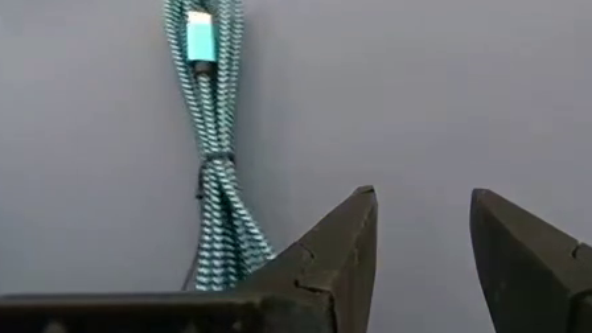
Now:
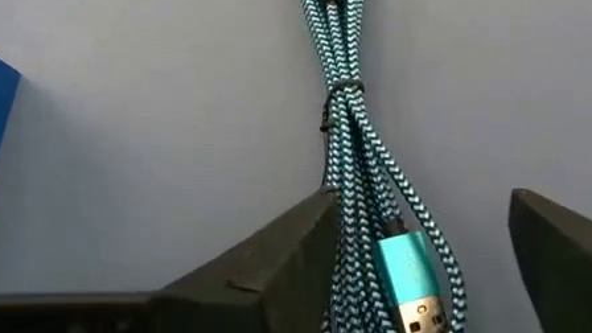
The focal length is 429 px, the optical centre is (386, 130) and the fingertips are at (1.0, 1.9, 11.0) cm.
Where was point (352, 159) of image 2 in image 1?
[221, 229]
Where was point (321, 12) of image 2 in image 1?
[193, 84]
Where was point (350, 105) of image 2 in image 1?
[219, 177]
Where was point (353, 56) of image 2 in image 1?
[224, 128]
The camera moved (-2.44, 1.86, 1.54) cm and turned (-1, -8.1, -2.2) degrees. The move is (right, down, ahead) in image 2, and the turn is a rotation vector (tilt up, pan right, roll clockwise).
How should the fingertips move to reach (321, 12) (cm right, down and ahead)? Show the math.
Same point in image 1: (193, 84)
Lens distortion: small
Without the rotation = (193, 84) rotated by (1, 8.1, 2.2) degrees = (264, 73)
Parallax in y = 73 - 12 = 61 px
Pixels from centre = 73 - 130 = -57 px
Depth = (focal length * move down - pixels from centre * move ahead) / parallax = (429 * 1.86 - (-57) * 1.54) / 61 = (797.94 - (-87.78)) / 61 = 885.72 / 61 = 14.5 cm
Right of the camera = (x - centre x) * depth / focal length = (321 - 386) * 14.5 / 429 = -2.2 cm
Down from the camera = (y - centre y) * depth / focal length = (12 - 130) * 14.5 / 429 = -4.0 cm
Offset = (right, down, depth) - fingertips = (-2.2, -4.0, 14.5) - (1.0, 1.9, 11.0) = (-3.2, -5.9, 3.5) cm
Between the fingers? no
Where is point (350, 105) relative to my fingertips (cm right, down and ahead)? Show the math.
Same point in image 1: (219, 177)
Lens distortion: small
Without the rotation = (219, 177) rotated by (1, 8.1, 2.2) degrees = (284, 163)
Parallax in x = 284 - 350 = -66 px
Pixels from centre = 284 - 386 = -102 px
Depth = (focal length * move right - pixels from centre * move ahead) / parallax = (429 * (-2.44) - (-102) * 1.54) / (-66) = (-1046.76 - (-157.08)) / (-66) = -889.68 / (-66) = 13.5 cm
Right of the camera = (x - centre x) * depth / focal length = (350 - 386) * 13.5 / 429 = -1.1 cm
Down from the camera = (y - centre y) * depth / focal length = (105 - 130) * 13.5 / 429 = -0.8 cm
Offset = (right, down, depth) - fingertips = (-1.1, -0.8, 13.5) - (1.0, 1.9, 11.0) = (-2.1, -2.7, 2.5) cm
Between the fingers? no
